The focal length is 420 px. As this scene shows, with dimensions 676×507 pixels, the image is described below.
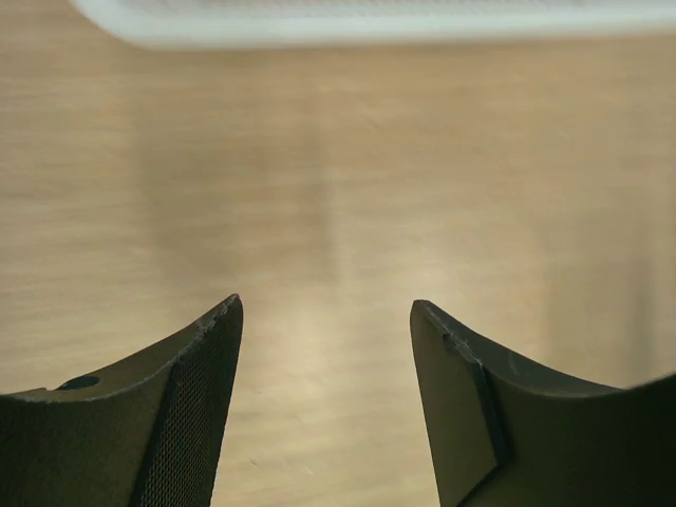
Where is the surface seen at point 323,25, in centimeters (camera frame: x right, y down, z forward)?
(-1.1, -16.3, 29.1)

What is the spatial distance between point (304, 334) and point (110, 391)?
241 millimetres

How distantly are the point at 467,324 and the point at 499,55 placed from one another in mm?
209

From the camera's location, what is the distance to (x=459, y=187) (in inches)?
12.47

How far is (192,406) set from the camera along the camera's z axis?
94mm

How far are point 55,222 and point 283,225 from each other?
0.498 ft

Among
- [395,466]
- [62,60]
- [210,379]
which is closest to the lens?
[210,379]

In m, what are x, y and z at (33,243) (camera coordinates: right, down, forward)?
(-0.204, -0.008, 0.273)

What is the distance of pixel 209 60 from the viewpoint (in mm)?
281

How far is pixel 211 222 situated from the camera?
290 millimetres

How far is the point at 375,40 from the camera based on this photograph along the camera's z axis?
0.297 metres

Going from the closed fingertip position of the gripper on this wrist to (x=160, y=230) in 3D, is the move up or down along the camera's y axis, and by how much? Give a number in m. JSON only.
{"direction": "up", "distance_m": 0.036}

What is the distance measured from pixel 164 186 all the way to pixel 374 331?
0.600 feet

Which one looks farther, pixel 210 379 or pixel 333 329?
pixel 333 329

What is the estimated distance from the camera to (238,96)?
11.27 inches

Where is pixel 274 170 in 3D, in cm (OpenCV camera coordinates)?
(-4.6, -6.0, 29.4)

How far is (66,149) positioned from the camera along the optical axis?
10.71 inches

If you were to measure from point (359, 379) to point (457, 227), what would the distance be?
13.9 cm

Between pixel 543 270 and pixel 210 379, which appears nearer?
pixel 210 379

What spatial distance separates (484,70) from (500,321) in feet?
0.640

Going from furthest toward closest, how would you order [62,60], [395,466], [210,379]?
[395,466] > [62,60] > [210,379]

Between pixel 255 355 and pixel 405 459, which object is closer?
pixel 255 355

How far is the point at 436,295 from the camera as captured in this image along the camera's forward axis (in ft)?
1.051

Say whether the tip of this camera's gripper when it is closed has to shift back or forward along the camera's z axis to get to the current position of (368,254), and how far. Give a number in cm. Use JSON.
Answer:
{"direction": "forward", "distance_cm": 16.0}

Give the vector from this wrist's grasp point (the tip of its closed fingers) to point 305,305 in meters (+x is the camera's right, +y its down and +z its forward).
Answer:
(-0.021, 0.018, 0.156)

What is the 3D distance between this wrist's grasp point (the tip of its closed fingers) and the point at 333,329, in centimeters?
16.4

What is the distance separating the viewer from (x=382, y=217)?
309mm
